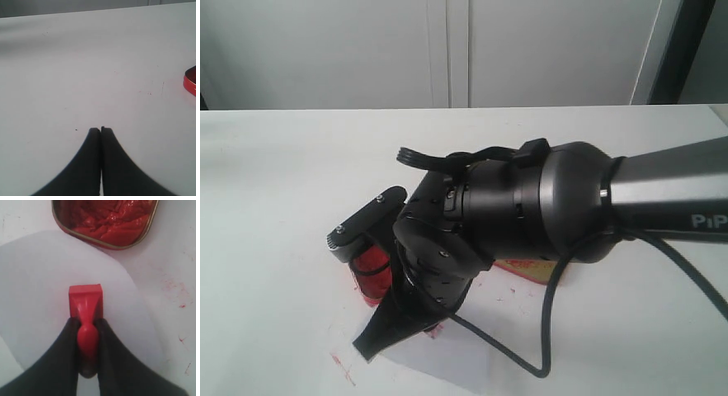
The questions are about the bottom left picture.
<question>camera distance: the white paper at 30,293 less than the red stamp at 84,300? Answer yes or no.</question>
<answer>No.</answer>
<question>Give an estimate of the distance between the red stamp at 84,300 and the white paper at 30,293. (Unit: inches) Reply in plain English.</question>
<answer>In the real scene, the red stamp at 84,300 and the white paper at 30,293 are separated by 3 in, point to point.</answer>
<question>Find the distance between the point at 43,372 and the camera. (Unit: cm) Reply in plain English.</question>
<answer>The point at 43,372 sits 7 cm from the camera.</answer>
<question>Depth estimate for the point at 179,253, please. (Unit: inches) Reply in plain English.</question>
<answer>Relative to the camera, the point at 179,253 sits at a depth of 8 in.</answer>
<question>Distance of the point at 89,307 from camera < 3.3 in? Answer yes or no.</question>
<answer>No.</answer>
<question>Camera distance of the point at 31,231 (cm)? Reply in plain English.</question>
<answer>The point at 31,231 lies at roughly 17 cm from the camera.</answer>
